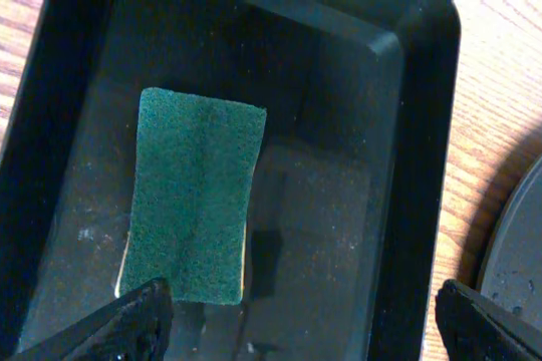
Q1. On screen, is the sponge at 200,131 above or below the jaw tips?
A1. above

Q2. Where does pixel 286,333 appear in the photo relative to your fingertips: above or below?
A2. below

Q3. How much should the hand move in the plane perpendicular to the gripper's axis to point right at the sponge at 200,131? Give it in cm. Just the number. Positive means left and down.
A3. (+4.5, -2.8)

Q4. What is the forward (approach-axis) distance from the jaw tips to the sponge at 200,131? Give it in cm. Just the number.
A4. 6.8

